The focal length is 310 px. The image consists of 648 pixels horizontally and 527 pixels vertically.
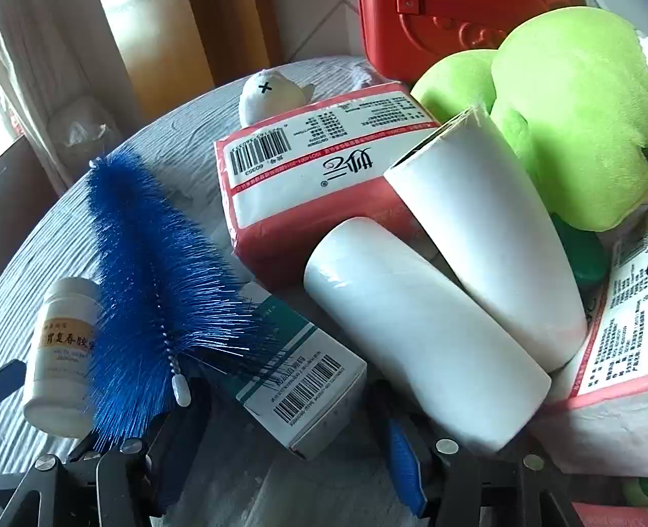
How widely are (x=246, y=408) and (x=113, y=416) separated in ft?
0.149

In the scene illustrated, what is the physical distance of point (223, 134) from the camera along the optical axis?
0.996 ft

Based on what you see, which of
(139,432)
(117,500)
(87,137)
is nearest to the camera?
(117,500)

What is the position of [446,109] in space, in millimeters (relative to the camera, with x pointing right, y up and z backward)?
(72, 90, -156)

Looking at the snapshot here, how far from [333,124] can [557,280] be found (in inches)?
4.65

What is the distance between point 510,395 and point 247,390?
8.1 cm

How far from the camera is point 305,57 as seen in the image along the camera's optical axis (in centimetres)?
58.4

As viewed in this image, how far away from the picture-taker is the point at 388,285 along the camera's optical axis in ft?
0.331

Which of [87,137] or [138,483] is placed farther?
[87,137]

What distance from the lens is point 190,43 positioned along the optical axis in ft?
1.610

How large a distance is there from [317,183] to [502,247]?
0.250 feet

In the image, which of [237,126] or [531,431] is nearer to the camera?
[531,431]

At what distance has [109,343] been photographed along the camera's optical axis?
90mm

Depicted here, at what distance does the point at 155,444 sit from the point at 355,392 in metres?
0.063

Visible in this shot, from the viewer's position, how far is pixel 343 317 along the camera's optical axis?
11.0cm

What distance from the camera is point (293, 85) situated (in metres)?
0.236

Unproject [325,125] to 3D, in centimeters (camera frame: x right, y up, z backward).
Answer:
(0.2, 6.8, -14.3)

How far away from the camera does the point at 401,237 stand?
0.136m

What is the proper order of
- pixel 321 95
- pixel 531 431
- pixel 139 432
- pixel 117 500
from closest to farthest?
pixel 117 500, pixel 139 432, pixel 531 431, pixel 321 95

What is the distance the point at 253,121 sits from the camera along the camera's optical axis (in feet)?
0.785

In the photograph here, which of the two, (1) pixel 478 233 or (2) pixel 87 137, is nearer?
(1) pixel 478 233

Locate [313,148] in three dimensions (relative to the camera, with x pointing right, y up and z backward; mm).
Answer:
(-4, 53, -137)

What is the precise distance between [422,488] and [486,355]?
43 millimetres
